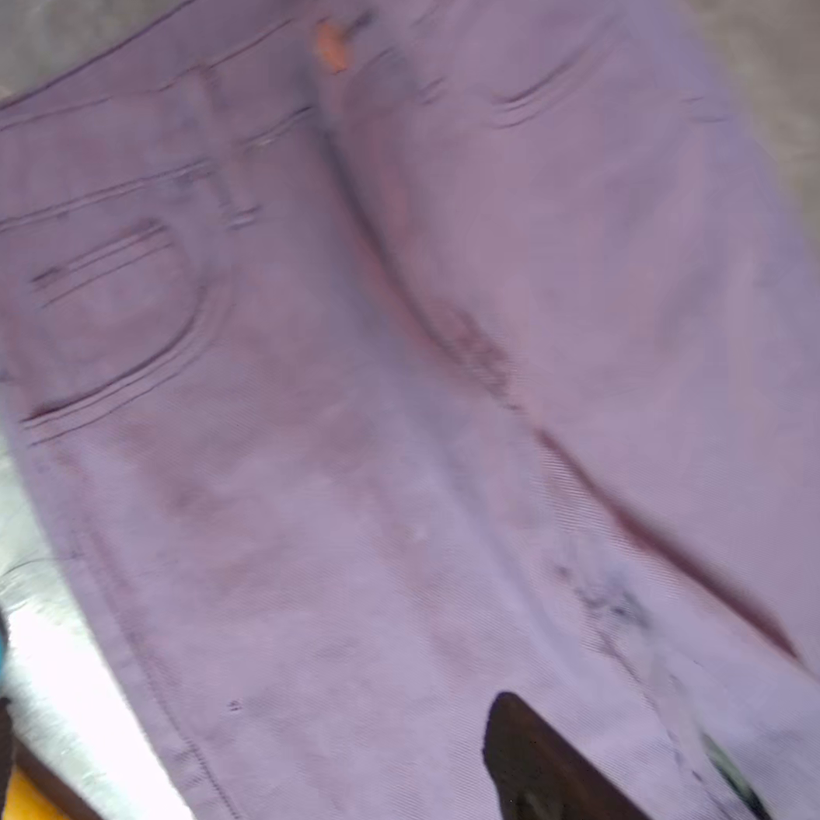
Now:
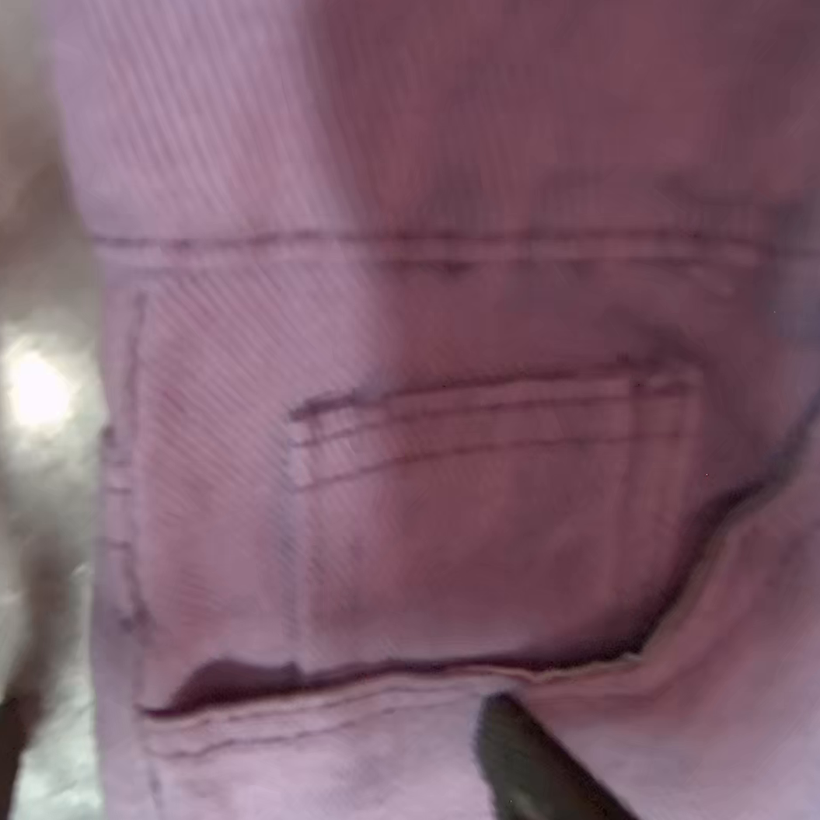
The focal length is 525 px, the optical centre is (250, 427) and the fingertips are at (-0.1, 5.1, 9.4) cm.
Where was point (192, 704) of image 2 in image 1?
[40, 414]
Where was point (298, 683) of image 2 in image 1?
[82, 396]
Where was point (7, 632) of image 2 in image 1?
out of view
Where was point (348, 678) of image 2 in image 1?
[102, 387]
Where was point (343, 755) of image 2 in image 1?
[118, 427]
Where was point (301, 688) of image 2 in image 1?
[84, 397]
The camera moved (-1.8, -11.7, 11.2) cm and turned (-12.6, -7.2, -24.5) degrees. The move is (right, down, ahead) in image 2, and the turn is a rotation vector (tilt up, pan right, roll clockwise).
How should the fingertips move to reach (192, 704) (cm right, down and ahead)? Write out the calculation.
Same point in image 1: (40, 414)
Lens distortion: small
With the camera's turn undone = (40, 414) rotated by (12.6, 7.2, 24.5) degrees = (152, 228)
Parallax in y = 228 - 704 = -476 px
Pixels from centre = 228 - 427 = -199 px
Depth = (focal length * move down - pixels from centre * move ahead) / parallax = (525 * (-11.7) - (-199) * 11.2) / (-476) = (-6142.5 - (-2228.8)) / (-476) = -3913.7 / (-476) = 8.2 cm
Right of the camera ≈ -0.9 cm
Down from the camera ≈ 4.1 cm
From the fingertips = (right, down, depth) - fingertips = (-0.9, 4.1, 8.2) - (-0.1, 5.1, 9.4) = (-0.8, -1.0, -1.2) cm
Between the fingers? maybe
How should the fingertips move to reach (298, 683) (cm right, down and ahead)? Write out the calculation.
Same point in image 1: (82, 396)
Lens distortion: small
With the camera's turn undone = (82, 396) rotated by (12.6, 7.2, 24.5) degrees = (197, 227)
Parallax in y = 227 - 683 = -456 px
Pixels from centre = 227 - 427 = -200 px
Depth = (focal length * move down - pixels from centre * move ahead) / parallax = (525 * (-11.7) - (-200) * 11.2) / (-456) = (-6142.5 - (-2240)) / (-456) = -3902.5 / (-456) = 8.6 cm
Right of the camera ≈ 0.8 cm
Down from the camera ≈ 3.9 cm
From the fingertips = (right, down, depth) - fingertips = (0.8, 3.9, 8.6) - (-0.1, 5.1, 9.4) = (0.9, -1.2, -0.8) cm
Between the fingers? maybe
